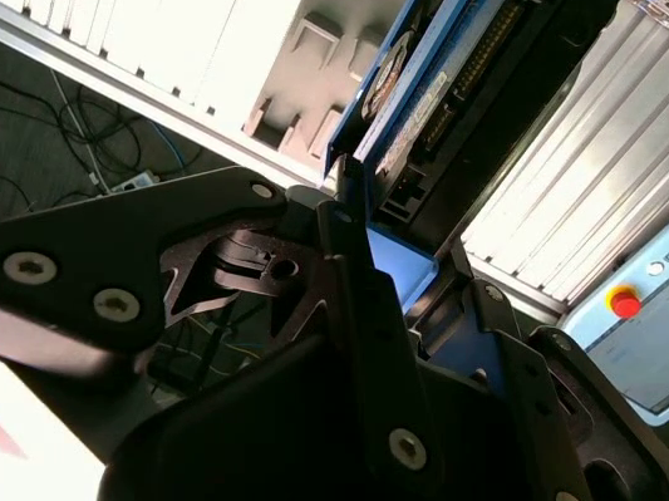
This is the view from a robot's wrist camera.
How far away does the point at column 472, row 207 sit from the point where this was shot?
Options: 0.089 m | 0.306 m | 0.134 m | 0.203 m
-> 0.134 m
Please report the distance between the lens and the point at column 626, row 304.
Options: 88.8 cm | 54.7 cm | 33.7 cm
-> 54.7 cm
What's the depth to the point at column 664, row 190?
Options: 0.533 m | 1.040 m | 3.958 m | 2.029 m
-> 0.533 m
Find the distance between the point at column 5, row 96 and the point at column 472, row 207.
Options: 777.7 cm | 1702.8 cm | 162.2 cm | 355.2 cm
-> 162.2 cm
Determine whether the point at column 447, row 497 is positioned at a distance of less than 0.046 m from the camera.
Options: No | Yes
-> No
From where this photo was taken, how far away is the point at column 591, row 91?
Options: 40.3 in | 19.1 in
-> 19.1 in
